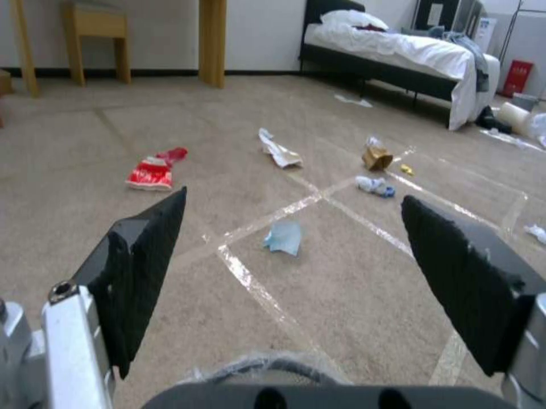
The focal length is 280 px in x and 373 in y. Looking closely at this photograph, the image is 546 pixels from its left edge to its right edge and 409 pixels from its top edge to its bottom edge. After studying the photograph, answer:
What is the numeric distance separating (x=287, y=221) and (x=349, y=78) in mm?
3534

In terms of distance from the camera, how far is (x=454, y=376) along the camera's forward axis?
63.6 cm

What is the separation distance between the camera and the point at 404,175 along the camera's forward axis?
1567mm

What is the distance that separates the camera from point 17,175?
1.004 meters

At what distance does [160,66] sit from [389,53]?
233.1 cm

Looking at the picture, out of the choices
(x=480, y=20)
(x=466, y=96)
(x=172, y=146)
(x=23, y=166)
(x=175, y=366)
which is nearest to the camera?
(x=175, y=366)

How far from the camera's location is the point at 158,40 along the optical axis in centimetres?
247.8

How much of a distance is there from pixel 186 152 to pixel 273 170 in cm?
42.0

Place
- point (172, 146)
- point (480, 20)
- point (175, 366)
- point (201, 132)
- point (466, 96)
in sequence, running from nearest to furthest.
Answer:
point (175, 366), point (172, 146), point (201, 132), point (466, 96), point (480, 20)

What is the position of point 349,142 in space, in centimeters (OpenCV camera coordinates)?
(51.7, -31.0, 188.4)

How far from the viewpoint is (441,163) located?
1828 mm

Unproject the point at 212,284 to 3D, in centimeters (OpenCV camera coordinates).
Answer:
(-16.3, 16.4, 74.4)

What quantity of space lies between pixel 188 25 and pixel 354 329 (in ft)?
8.694

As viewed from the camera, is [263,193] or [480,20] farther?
[480,20]

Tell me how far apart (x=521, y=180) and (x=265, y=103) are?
1866 millimetres

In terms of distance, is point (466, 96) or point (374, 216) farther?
point (466, 96)

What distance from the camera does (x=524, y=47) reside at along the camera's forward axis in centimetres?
554.7

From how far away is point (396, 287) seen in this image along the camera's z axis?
84.1 cm

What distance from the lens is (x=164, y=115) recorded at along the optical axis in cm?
175.5

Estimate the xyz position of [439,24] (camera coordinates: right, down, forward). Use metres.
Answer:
(3.263, -2.634, 5.423)

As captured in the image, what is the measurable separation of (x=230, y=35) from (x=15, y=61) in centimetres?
179.1

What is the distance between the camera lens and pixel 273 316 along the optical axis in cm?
69.4
